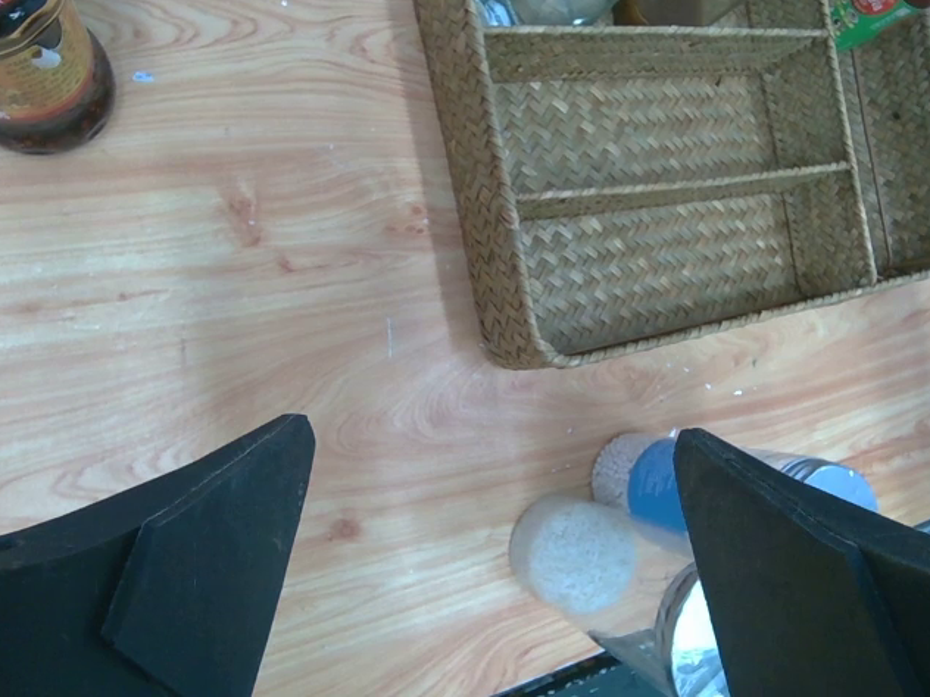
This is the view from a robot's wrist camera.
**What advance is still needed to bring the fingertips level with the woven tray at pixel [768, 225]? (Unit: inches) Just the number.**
11.1

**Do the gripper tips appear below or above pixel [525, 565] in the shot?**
above

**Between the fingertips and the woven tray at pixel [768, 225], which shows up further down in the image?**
the fingertips

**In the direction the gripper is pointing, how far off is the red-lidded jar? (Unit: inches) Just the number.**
4.7

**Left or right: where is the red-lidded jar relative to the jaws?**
left

